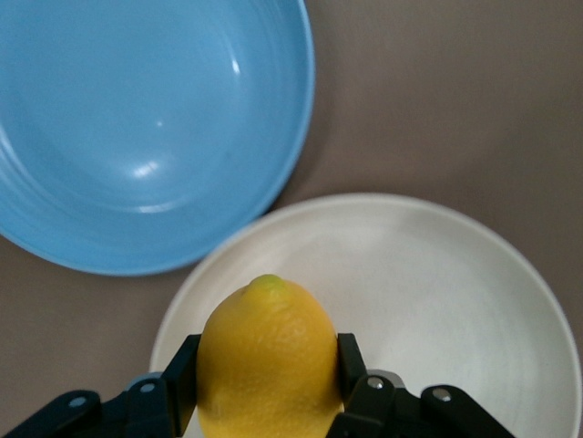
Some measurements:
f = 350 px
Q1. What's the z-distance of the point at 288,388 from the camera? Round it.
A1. 12 cm, roughly.

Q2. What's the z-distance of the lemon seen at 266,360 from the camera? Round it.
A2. 12 cm, roughly.

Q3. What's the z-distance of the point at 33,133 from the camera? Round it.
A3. 18 cm, roughly.

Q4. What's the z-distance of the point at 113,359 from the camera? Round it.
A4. 21 cm, roughly.

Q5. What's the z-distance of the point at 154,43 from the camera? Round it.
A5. 18 cm, roughly.

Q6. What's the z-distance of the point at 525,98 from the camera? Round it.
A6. 19 cm, roughly.

